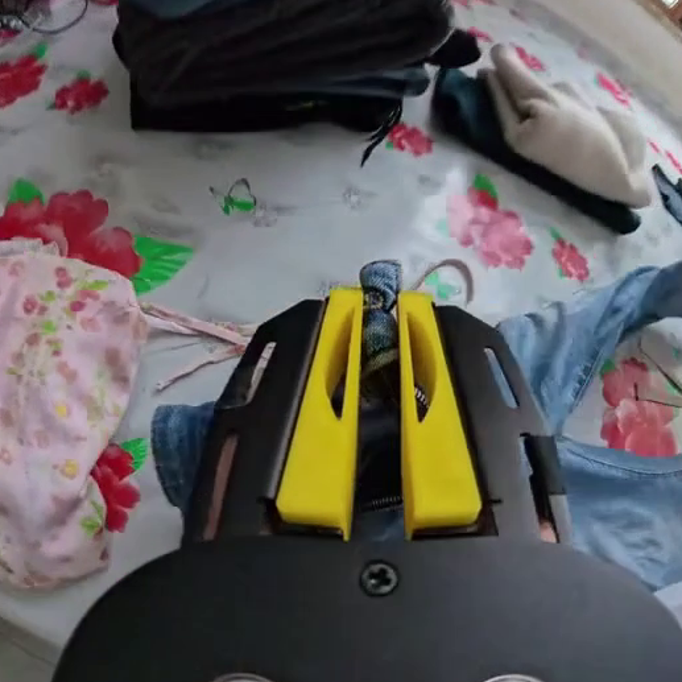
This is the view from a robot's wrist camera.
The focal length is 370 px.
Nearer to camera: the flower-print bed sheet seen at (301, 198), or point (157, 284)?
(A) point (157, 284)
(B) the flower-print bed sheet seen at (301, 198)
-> A
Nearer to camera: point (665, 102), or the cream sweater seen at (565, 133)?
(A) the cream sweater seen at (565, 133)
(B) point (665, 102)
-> A
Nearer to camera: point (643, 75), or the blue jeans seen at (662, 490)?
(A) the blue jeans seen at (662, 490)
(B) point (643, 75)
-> A
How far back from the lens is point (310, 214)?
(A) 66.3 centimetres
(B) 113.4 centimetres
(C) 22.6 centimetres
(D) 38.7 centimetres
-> D
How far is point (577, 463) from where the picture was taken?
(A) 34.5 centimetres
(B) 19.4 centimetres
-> A
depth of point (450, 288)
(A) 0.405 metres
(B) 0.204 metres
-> A
